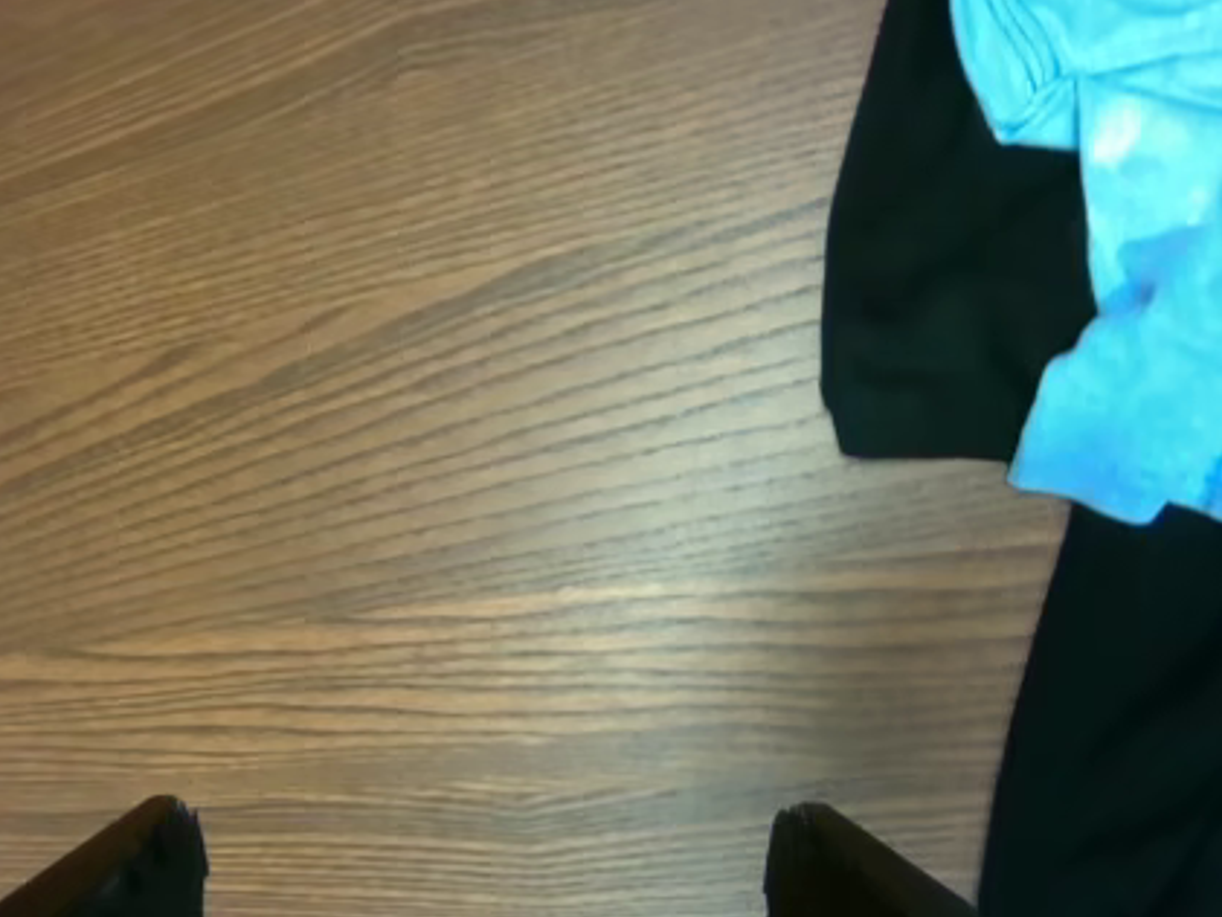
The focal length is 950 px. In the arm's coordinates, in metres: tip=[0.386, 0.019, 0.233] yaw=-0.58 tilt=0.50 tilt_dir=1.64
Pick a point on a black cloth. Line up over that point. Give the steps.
Black cloth: at (1203, 828)
Where the gripper would land: (705, 587)
Error right in the picture ≈ 0.143 m
Error up in the picture ≈ -0.063 m
Picture right, in the arm's axes = (cos(yaw), sin(yaw)) = (cos(-0.58), sin(-0.58)) = (0.836, -0.548)
Picture up, in the arm's axes = (-sin(yaw), cos(yaw)) = (0.548, 0.836)
Move = error right · picture right + error up · picture up = 0.143 · (0.836, -0.548) + (-0.063) · (0.548, 0.836) = (0.085, -0.131) m
Target = tip + move = (0.386, 0.019) + (0.085, -0.131) = (0.471, -0.112) m
Length of the move = √(0.085² + (-0.131)²) = 0.156 m
Lined up to begin with (within 0.02 m)? 0.156 ≥ 0.02, so no
